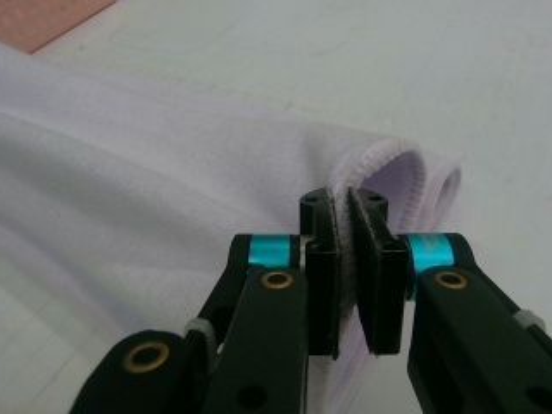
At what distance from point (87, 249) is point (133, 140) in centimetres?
6.4

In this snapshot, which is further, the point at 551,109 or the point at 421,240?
the point at 551,109

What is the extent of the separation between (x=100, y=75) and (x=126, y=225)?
0.823 ft

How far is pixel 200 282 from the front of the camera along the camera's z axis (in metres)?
0.17

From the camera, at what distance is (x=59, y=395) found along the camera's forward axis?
176 mm

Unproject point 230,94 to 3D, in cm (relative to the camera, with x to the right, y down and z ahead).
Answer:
(-3.6, -9.0, 30.0)

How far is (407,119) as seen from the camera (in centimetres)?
23.6

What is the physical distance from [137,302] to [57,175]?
8.3cm

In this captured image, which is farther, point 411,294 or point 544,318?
point 544,318

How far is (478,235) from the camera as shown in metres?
0.17

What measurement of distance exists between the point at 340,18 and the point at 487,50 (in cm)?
13.6

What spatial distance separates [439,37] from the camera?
0.29 metres

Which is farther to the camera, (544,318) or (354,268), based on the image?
(544,318)

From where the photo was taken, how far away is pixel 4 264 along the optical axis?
23.9cm

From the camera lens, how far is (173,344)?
0.06m

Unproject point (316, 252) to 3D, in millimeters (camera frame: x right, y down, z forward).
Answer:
(9, 10, 78)

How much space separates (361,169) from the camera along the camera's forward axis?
0.379 feet

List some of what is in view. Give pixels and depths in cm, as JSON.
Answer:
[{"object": "cloth", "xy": [150, 181], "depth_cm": 18.1}]
